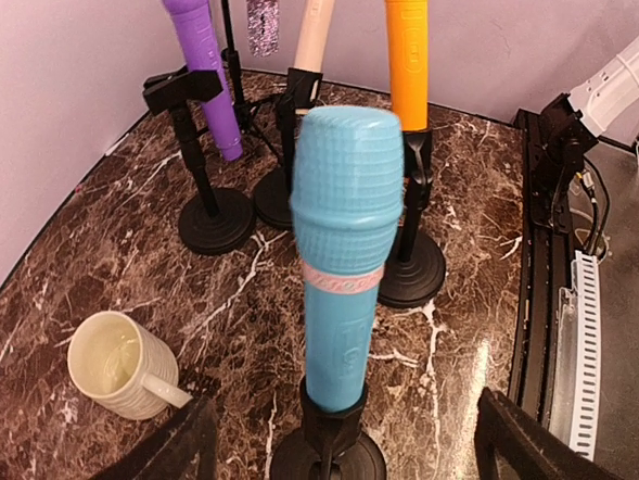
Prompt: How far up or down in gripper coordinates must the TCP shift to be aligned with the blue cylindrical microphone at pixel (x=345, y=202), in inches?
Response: Go 1.6 inches up.

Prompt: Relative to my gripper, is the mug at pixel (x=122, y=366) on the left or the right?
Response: Going by the photo, left.

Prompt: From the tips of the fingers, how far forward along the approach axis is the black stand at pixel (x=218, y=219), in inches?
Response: 14.5 inches along the approach axis.

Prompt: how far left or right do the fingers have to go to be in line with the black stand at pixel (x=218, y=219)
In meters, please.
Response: Just about 0.161 meters to the left.

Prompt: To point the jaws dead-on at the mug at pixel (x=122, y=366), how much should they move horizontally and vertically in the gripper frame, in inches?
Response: It's 9.4 inches to the left and 7.7 inches down in the gripper's frame.

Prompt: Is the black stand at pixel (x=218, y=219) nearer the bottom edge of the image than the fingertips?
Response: No.

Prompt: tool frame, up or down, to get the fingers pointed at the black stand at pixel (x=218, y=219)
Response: The gripper should go down.

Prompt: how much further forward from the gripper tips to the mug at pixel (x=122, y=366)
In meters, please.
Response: 0.181 meters along the approach axis.

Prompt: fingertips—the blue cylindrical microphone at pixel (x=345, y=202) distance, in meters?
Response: approx 0.072 meters

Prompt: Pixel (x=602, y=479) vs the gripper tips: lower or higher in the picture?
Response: Pixel (x=602, y=479) is lower in the picture.

